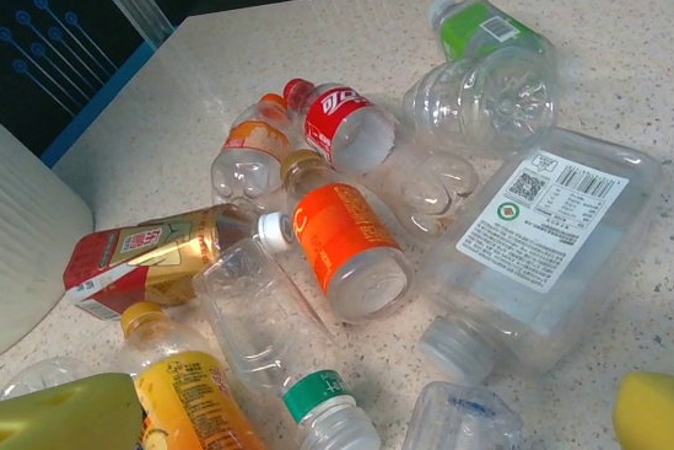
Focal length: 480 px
Using pixel coordinates with the origin at the top-left corner, does the yellow-labelled bottle near [206, 423] have a larger x value than the flat bottle near [550, 232]? -> No.
To slide the yellow-labelled bottle near [206, 423] toward the centre of the photo, which side of it should you push on, left or right? -> Left.
If something were placed exactly halfway between the orange-labelled bottle near [341, 245] and the flat bottle near [550, 232], would it appear to the left of the orange-labelled bottle near [341, 245]? -> No.
